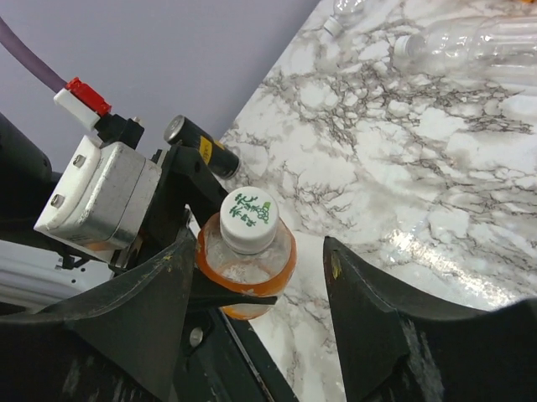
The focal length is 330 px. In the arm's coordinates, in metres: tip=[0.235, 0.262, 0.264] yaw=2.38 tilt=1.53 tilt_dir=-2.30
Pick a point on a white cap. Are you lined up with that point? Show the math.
White cap: pixel (248, 211)
Spot straight below the gripper: (433, 348)
Offset right in the picture ≈ -0.006 m
Offset up in the picture ≈ 0.022 m
Picture right, in the arm's axes = (cos(yaw), sin(yaw)) = (cos(2.38), sin(2.38)) = (-0.724, 0.690)
Picture up, in the arm's axes = (-sin(yaw), cos(yaw)) = (-0.690, -0.724)
Move = offset right × picture right + offset up × picture up = -0.006 × (-0.724, 0.690) + 0.022 × (-0.690, -0.724) = (-0.011, -0.020) m
Goal = tip + move = (0.235, 0.262) + (-0.011, -0.020) = (0.224, 0.242) m
Length of the move = √((-0.011)² + (-0.020)²) = 0.023 m
Lined up (within 0.02 m)? 0.023 ≥ 0.02, so no
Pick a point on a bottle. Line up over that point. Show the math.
Bottle: pixel (247, 246)
Spot straight below the gripper: (433, 348)
Offset right in the picture ≈ -0.015 m
Offset up in the picture ≈ 0.010 m
Picture right, in the arm's axes = (cos(yaw), sin(yaw)) = (cos(2.38), sin(2.38)) = (-0.724, 0.690)
Picture up, in the arm's axes = (-sin(yaw), cos(yaw)) = (-0.690, -0.724)
Move = offset right × picture right + offset up × picture up = -0.015 × (-0.724, 0.690) + 0.010 × (-0.690, -0.724) = (0.004, -0.018) m
Goal = tip + move = (0.235, 0.262) + (0.004, -0.018) = (0.239, 0.244) m
Length of the move = √(0.004² + (-0.018)²) = 0.018 m
Lined up before the move (within 0.02 m)? 0.018 < 0.02, so yes
